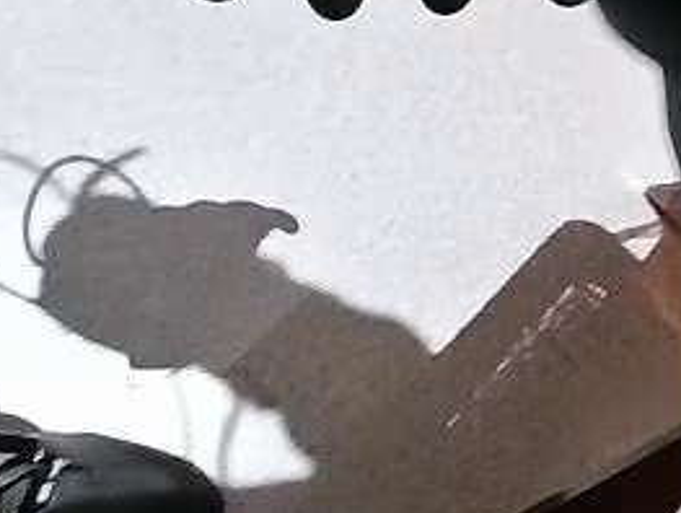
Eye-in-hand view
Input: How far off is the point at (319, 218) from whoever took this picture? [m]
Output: Around 0.549 m.
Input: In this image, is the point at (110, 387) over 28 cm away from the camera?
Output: Yes.
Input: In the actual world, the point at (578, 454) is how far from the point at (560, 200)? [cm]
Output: Around 18.3 cm.
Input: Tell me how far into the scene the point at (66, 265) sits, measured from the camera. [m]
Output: Around 0.507 m.
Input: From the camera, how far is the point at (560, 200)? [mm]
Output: Around 598 mm.
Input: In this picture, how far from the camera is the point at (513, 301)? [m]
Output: Around 0.581 m.
